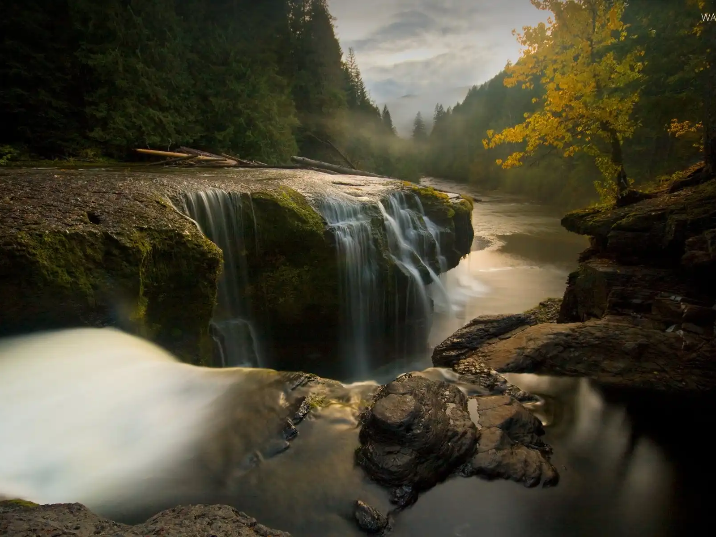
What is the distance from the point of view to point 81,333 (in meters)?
3.75

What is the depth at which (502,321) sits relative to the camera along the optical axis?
751cm

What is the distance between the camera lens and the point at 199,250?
489 cm

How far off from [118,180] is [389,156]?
31049mm

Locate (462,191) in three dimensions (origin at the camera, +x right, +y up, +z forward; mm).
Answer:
(14330, 10622, 51717)

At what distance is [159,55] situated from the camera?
46.9 feet

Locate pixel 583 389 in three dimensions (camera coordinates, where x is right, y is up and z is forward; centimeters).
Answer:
(285, -154, 484)

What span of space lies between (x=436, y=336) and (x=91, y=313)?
871 cm

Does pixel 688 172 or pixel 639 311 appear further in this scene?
pixel 688 172

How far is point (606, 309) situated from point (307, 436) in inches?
240

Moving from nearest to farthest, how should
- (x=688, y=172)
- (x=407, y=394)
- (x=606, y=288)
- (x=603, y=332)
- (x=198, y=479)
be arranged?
(x=198, y=479) < (x=407, y=394) < (x=603, y=332) < (x=606, y=288) < (x=688, y=172)

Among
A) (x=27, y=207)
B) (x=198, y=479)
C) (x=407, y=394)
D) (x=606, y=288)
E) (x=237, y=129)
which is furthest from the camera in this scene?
(x=237, y=129)

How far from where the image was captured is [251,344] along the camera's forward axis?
7.30m

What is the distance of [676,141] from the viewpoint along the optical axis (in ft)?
64.9

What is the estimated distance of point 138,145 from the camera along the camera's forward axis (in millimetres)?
12607

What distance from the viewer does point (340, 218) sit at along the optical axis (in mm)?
8240

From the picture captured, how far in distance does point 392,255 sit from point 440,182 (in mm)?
62827

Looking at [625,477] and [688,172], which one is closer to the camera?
[625,477]

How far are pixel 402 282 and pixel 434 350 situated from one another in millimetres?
2491

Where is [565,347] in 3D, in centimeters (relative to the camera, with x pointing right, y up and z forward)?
(304, -117, 560)

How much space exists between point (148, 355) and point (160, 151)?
11202 millimetres

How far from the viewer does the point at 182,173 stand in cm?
881

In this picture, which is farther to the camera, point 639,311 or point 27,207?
point 639,311
